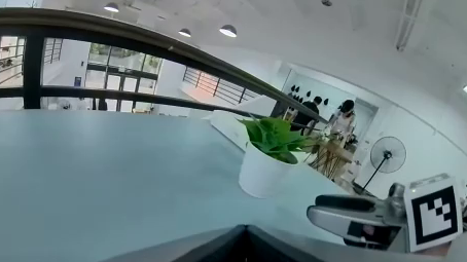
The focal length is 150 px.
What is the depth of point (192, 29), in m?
5.22
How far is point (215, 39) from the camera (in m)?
5.16
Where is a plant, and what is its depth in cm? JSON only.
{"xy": [270, 136], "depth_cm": 27.5}
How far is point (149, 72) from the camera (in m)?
5.66
